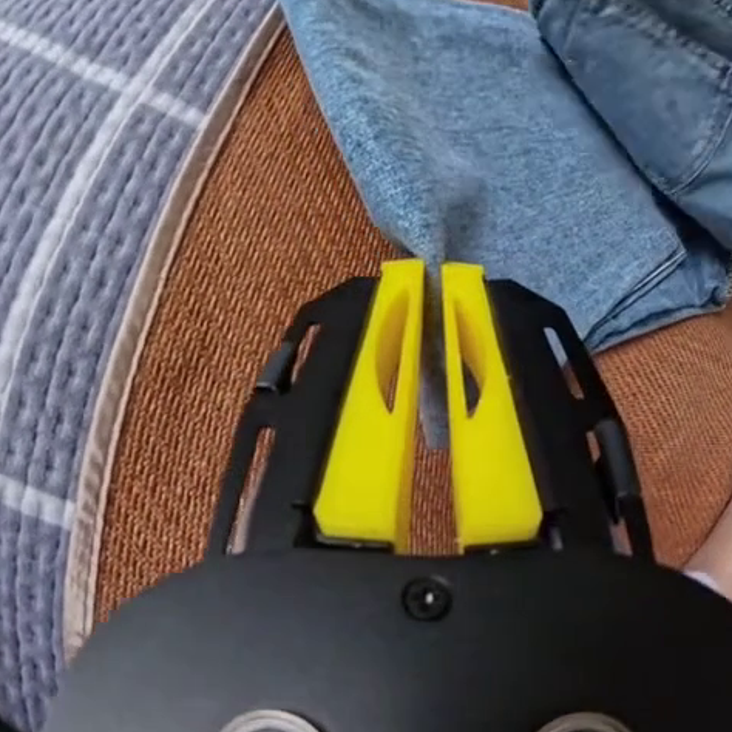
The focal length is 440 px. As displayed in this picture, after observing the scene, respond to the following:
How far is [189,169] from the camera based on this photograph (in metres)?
0.333

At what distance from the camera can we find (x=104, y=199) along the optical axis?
0.307 meters

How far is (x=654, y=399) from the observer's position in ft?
1.806

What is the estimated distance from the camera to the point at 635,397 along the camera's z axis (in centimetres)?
53.5

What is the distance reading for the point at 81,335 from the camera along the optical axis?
0.973 feet

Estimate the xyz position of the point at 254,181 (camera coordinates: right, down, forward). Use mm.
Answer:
(-104, -158, 359)

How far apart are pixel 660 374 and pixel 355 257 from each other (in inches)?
19.51

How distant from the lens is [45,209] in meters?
0.286

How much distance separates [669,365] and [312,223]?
569mm

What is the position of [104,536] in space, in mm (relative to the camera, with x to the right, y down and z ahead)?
(-196, 135, 292)

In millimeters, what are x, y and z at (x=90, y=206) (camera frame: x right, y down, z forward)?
(-228, -114, 302)

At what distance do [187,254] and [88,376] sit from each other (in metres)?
0.123

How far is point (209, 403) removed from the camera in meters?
0.336

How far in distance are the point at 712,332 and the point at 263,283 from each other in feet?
2.554

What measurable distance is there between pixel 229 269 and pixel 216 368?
0.265 ft

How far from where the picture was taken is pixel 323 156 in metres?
0.384

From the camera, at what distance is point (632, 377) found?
53.7cm

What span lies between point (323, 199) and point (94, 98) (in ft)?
0.774
